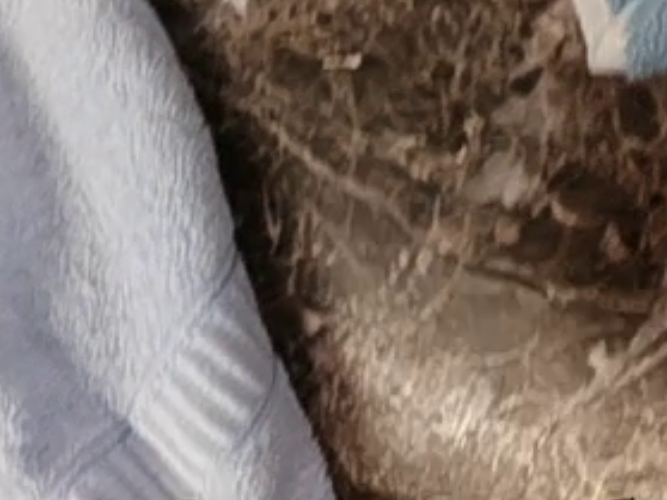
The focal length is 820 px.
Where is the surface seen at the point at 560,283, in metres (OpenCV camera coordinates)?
(0.043, 0.007, 0.152)

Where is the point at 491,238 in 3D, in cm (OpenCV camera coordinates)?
(3.0, -0.2, 15.5)

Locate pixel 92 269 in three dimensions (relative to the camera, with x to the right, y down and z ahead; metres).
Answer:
(-0.055, 0.005, 0.183)

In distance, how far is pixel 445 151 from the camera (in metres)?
0.156

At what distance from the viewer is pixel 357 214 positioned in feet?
0.545

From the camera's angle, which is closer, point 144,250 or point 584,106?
point 584,106

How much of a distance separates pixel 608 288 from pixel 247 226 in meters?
0.077

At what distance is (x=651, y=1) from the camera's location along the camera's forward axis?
0.116 meters

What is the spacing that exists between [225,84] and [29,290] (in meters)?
0.069

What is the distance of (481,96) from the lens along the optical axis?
0.151m

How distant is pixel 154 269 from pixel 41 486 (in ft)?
0.235

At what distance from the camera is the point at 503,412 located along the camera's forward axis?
0.530 ft

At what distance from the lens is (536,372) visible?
0.515 ft

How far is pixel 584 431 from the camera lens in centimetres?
15.5

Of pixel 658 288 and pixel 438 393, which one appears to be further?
pixel 438 393

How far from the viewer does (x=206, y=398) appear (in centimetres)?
17.2

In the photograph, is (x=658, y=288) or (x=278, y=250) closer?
(x=658, y=288)

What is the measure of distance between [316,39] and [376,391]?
2.92 inches

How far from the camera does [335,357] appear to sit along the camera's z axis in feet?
0.573

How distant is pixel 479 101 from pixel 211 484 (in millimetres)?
99

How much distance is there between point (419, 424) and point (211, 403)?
4.4 centimetres
